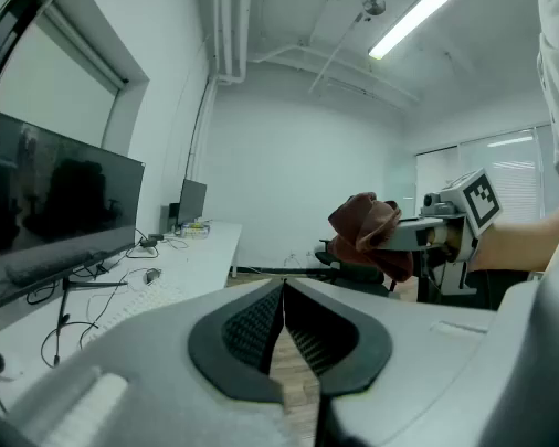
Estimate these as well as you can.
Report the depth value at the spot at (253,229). I'd say 93.8 inches.
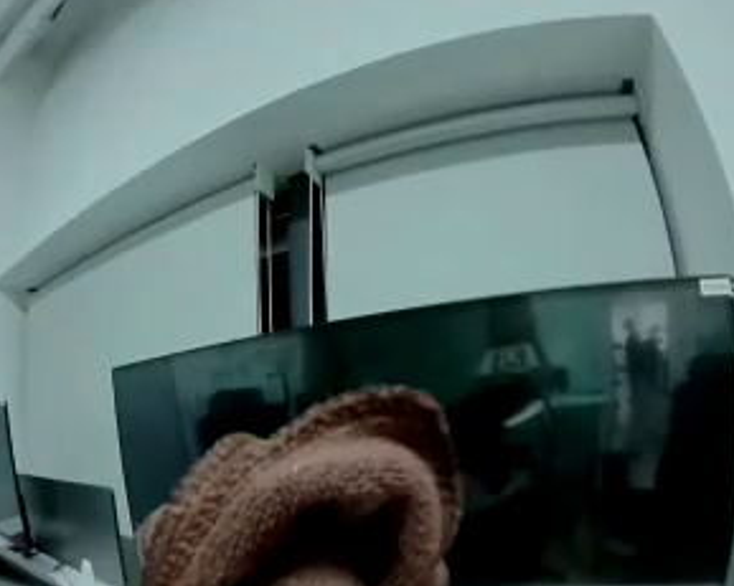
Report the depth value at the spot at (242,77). I'd say 34.4 inches.
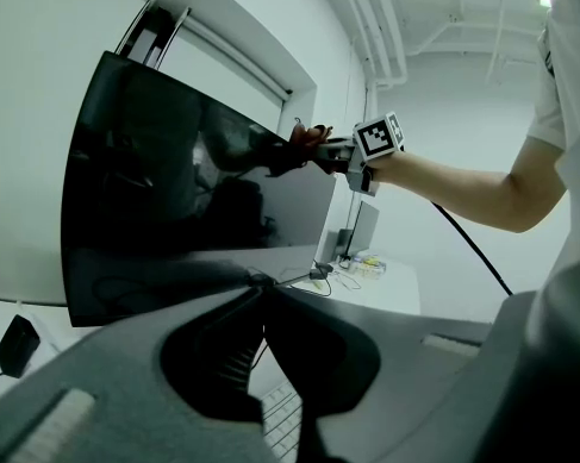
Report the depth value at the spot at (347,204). I'd say 67.2 inches.
